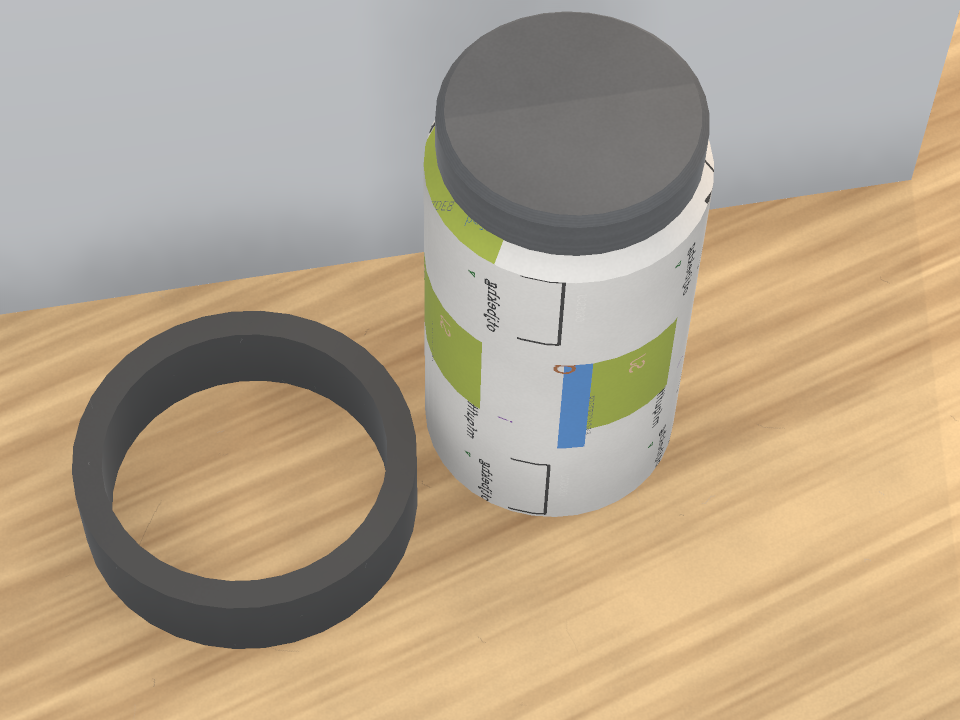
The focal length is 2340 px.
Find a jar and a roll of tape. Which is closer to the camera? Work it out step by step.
Jar: at (561, 258), depth ≈ 53.9 cm
Roll of tape: at (222, 362), depth ≈ 65.3 cm
Compare the depths: 53.9 < 65.3
Answer: jar
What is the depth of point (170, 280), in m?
0.676
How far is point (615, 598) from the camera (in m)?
0.628
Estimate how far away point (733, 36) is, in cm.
63.1
